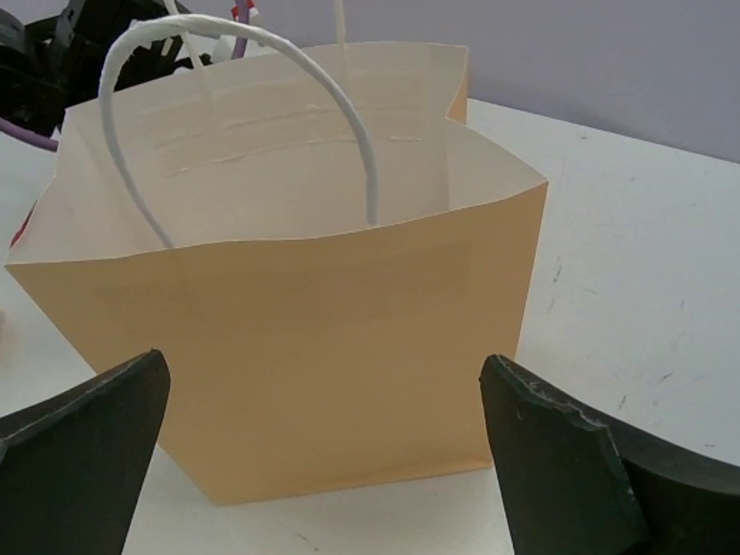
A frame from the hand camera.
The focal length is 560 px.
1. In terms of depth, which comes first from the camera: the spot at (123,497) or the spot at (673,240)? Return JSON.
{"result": "spot at (123,497)"}
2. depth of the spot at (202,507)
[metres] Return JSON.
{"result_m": 0.409}
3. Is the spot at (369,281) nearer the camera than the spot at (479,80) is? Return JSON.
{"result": true}
